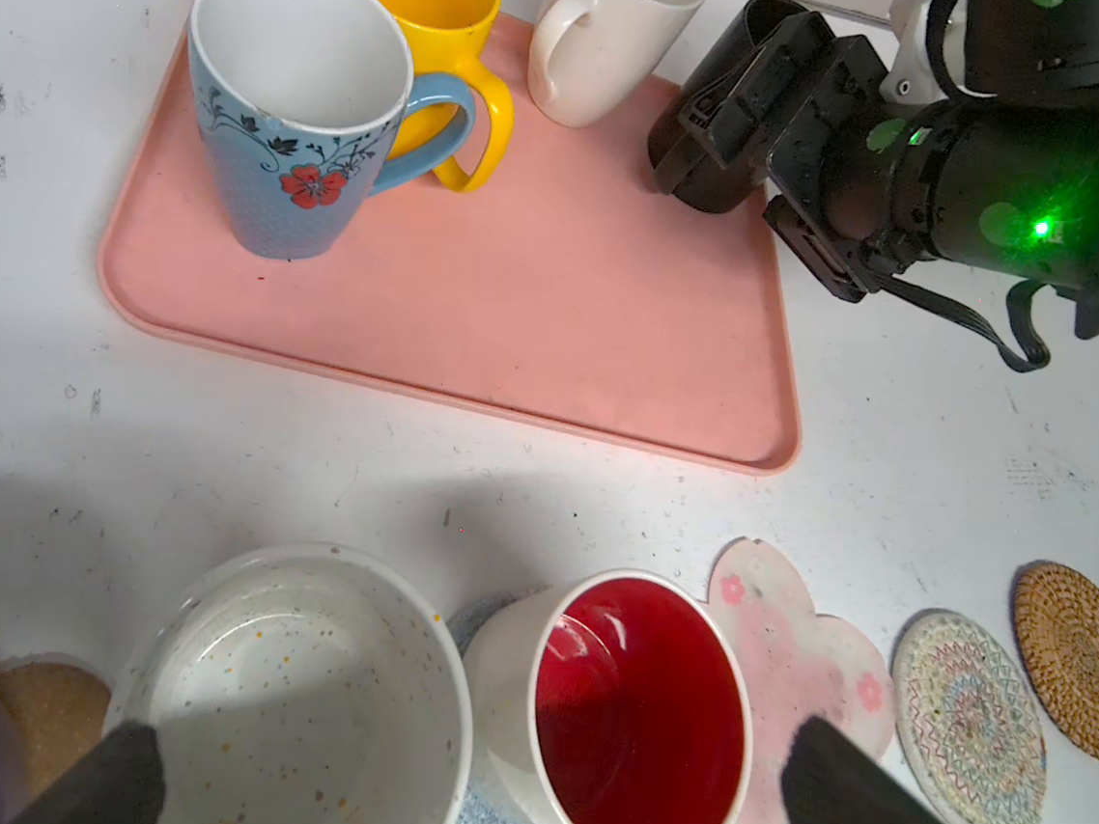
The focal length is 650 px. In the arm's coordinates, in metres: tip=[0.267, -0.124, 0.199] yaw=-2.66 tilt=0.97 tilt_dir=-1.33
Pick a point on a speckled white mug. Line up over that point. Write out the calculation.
Speckled white mug: at (310, 746)
Going straight down, the gripper lands at: (307, 736)
Offset right in the image ≈ 0.002 m
Offset up in the image ≈ -0.003 m
Image right, in the arm's axes = (cos(yaw), sin(yaw)) = (cos(-2.66), sin(-2.66)) = (-0.886, -0.463)
Image up, in the arm's axes = (-sin(yaw), cos(yaw)) = (0.463, -0.886)
Move = offset right × image right + offset up × image up = 0.002 × (-0.886, -0.463) + (-0.003) × (0.463, -0.886) = (-0.003, 0.002) m
New position = tip + move = (0.267, -0.124) + (-0.003, 0.002) = (0.264, -0.122) m
Distance to move = √((-0.003)² + 0.002²) = 0.004 m
Lined up already (within 0.02 m)? 0.004 < 0.02, so yes
